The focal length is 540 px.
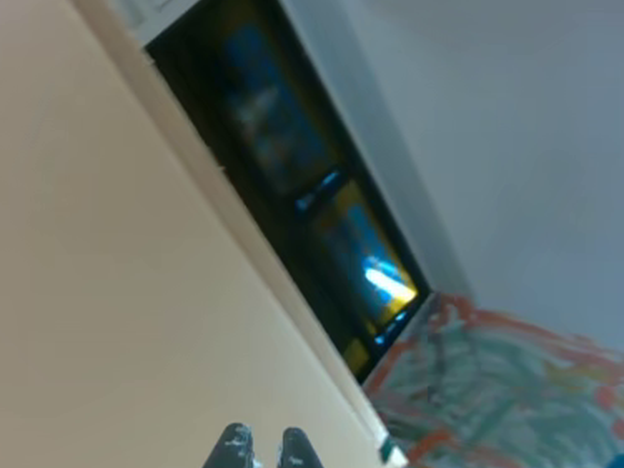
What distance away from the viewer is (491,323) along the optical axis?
3228mm

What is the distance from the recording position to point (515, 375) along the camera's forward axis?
296.5 centimetres

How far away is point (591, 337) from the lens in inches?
113.88

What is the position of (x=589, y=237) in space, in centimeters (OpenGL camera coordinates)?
(121.7, -1.8, -247.0)

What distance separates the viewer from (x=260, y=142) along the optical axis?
2.624m

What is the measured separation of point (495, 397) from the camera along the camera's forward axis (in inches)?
115.73

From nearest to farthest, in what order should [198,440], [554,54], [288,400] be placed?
1. [198,440]
2. [288,400]
3. [554,54]

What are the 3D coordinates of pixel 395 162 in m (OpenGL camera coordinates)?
(0.426, 0.370, -2.881)

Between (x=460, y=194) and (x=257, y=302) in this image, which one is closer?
(x=257, y=302)

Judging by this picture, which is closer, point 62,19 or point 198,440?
point 62,19

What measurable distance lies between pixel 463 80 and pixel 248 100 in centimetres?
94.7

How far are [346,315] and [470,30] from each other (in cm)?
172.3

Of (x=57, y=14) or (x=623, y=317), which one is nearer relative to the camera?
(x=57, y=14)

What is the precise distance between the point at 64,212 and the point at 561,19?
191.1 centimetres

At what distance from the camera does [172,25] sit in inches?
87.36

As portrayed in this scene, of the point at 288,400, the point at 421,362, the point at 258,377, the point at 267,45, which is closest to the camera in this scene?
the point at 258,377

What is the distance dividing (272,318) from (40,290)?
1.063 feet

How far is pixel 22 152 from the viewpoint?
0.483 m

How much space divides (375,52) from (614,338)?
1850mm

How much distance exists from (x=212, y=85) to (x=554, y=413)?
2299 mm

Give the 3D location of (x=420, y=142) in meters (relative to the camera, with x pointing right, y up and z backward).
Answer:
(0.516, 0.440, -2.687)

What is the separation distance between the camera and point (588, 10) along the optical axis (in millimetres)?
1862

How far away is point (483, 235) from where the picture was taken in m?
2.861
